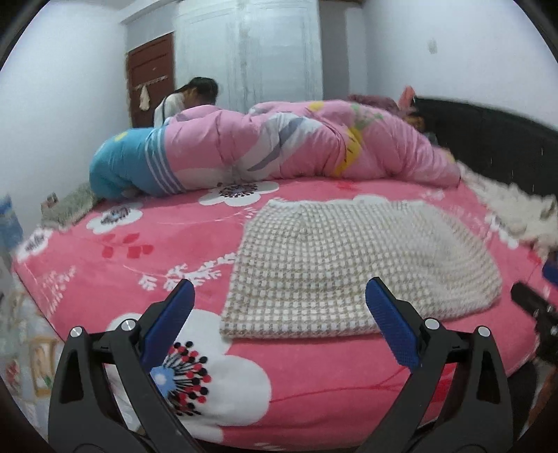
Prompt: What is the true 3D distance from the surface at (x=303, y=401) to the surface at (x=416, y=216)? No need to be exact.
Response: 0.37 meters

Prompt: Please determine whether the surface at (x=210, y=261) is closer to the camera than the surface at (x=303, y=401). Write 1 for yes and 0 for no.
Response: 0

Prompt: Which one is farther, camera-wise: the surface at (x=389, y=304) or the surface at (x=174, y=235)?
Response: the surface at (x=174, y=235)

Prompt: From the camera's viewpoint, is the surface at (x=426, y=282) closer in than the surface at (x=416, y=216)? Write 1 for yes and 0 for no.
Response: 1

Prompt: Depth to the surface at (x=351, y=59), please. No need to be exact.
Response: 2.13 meters

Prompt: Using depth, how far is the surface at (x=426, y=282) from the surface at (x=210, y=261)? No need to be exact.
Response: 0.36 meters

